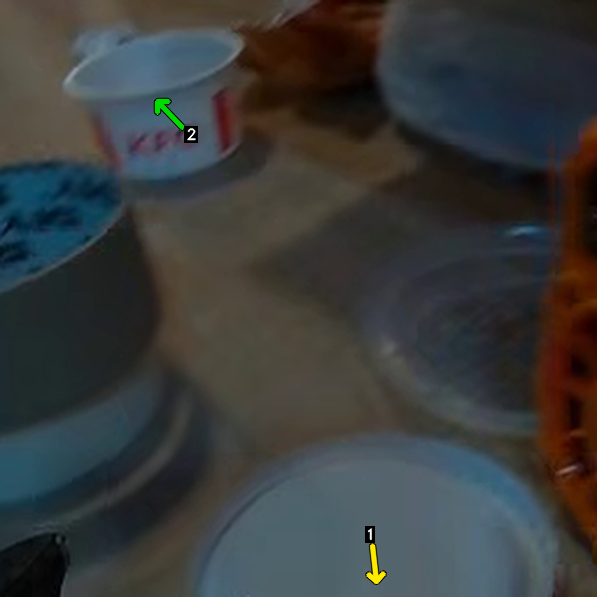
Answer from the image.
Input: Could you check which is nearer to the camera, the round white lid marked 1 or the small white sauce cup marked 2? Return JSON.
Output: {"result": "round white lid"}
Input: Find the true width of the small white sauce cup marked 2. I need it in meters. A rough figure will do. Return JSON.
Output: {"result_m": 0.06}
